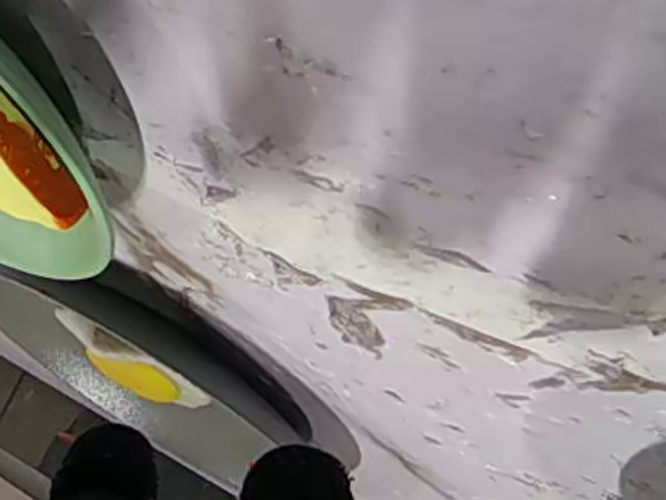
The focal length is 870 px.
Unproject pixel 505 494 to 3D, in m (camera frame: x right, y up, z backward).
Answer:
(0.047, -0.073, -0.295)

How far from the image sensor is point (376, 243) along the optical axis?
7.53 inches

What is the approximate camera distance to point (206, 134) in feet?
0.60

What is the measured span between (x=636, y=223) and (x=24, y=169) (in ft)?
0.41

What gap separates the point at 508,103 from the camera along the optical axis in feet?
0.45

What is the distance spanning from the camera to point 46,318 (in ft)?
1.20

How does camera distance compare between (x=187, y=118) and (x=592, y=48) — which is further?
(x=187, y=118)

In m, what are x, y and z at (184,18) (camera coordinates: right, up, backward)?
(-0.025, 0.041, -0.152)

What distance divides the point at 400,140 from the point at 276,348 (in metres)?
0.14

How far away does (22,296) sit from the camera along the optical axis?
348 millimetres

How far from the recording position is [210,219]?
22.2 centimetres

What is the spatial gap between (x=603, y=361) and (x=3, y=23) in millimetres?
139

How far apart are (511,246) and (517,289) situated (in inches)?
0.59

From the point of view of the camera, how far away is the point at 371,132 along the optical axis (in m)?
0.16

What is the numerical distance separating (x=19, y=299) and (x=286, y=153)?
217 mm

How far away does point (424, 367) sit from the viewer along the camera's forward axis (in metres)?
0.24

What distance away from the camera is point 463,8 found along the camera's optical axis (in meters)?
0.13

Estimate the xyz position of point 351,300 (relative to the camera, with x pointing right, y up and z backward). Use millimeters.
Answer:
(3, -12, -215)

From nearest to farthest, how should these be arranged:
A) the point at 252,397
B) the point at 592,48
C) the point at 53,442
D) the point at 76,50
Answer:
the point at 592,48 < the point at 76,50 < the point at 252,397 < the point at 53,442

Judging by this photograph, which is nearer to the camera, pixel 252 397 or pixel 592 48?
pixel 592 48

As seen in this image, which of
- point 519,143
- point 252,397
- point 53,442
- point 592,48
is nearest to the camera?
point 592,48

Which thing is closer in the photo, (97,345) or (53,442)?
(97,345)
